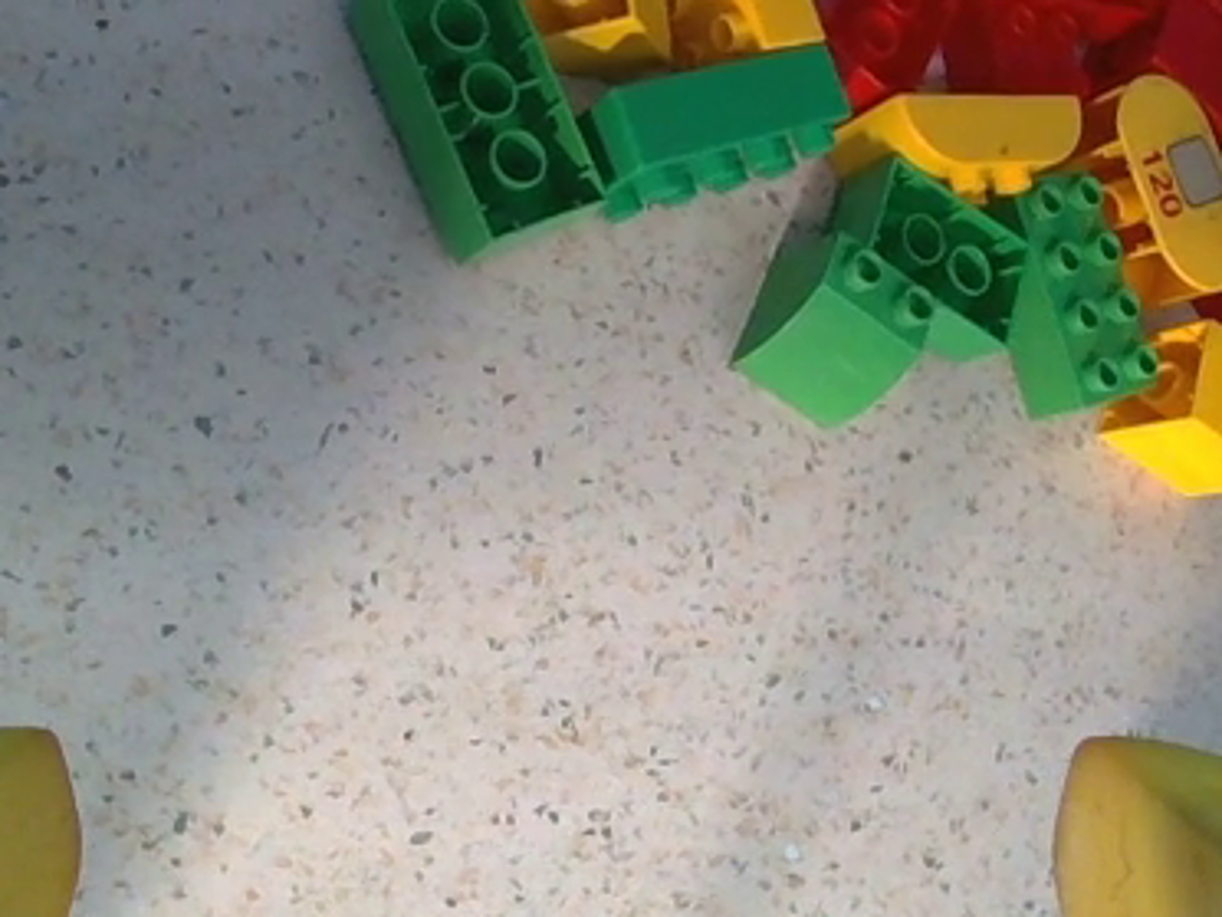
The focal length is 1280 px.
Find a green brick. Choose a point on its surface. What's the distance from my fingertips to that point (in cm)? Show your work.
Where the fingertips would meet: at (562, 803), depth ~ 9.3 cm
Green brick: at (1082, 353), depth ~ 33.7 cm
Forward = object depth - fingertip depth = 33.7 - 9.3 = 24.4 cm
Right of the fingertips ~ 14.1 cm
Down from the fingertips ~ -2.9 cm
Straight-line distance = sqrt(forward**2 + right**2 + down**2) = sqrt(24.4**2 + 14.1**2 + (-2.9)**2) = 28.3 cm
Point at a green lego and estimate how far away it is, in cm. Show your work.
Location: (468, 87)
Edge pixels: (394, 131), (547, 64)
Span in pixels = sqrt((547 - 394)**2 + (131 - 64)**2) = 167 px
Real span ~ 3.7 cm
Distance = focal length * real span / span in pixels = 1280 * 3.7 / 167 = 28.4 cm
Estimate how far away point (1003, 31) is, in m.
0.346
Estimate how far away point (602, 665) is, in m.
0.279
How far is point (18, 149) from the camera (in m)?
0.250
